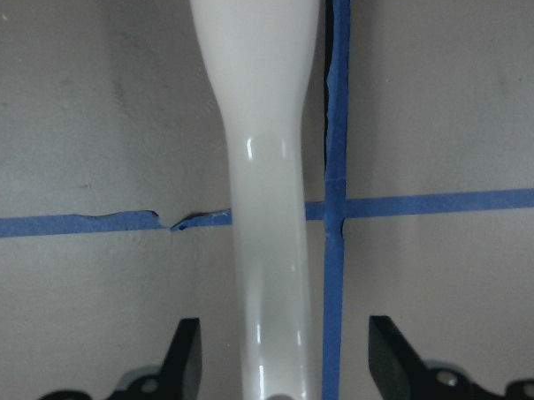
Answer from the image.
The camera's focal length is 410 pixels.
How far laterally do the gripper fingers have to travel to be aligned with the brush handle located at 255,22? Measure in centimetres.
Answer: Left 1.1 cm.
